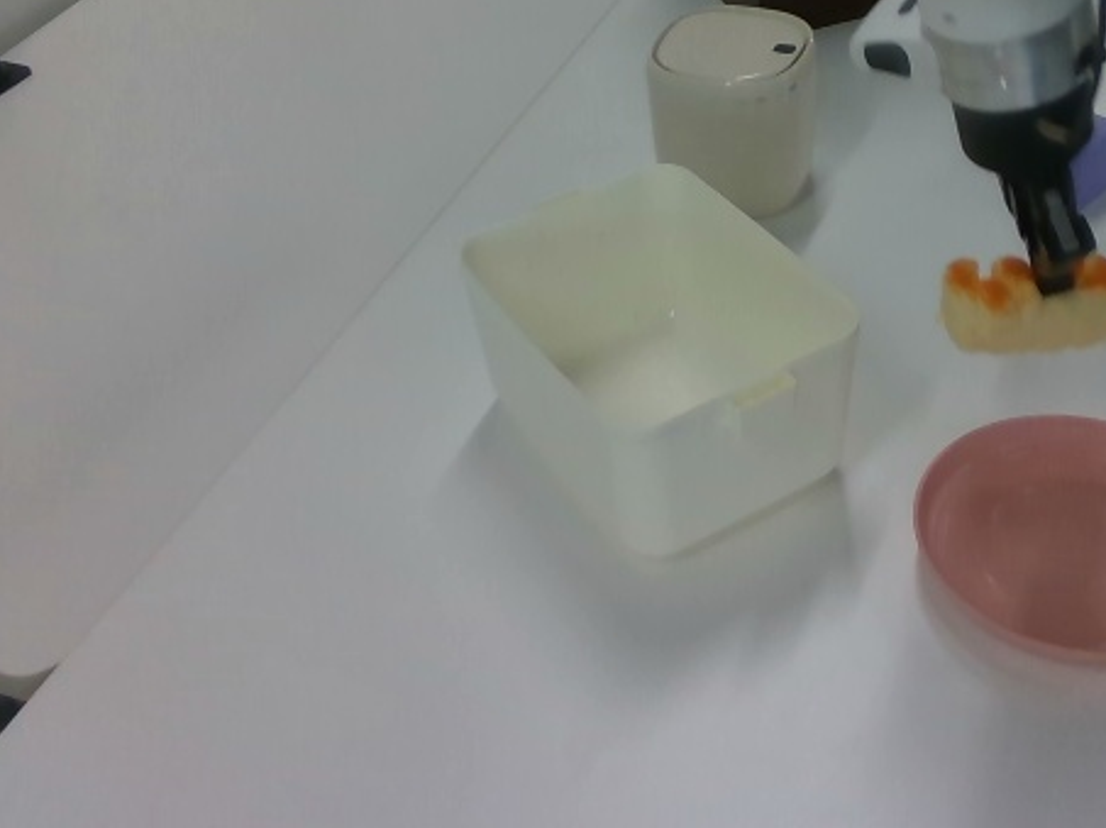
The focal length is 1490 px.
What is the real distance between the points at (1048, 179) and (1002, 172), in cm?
2.5
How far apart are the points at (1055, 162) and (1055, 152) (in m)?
0.007
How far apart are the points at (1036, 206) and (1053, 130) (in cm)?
5.2
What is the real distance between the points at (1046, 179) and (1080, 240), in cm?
4.0
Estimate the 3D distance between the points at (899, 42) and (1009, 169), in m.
0.094
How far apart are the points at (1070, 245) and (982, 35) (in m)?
0.147
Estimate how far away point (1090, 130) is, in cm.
81.8
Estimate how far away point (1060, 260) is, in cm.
82.8
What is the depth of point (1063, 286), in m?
0.912
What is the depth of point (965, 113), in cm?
80.9
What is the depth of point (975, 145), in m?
0.821
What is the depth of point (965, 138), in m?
0.828
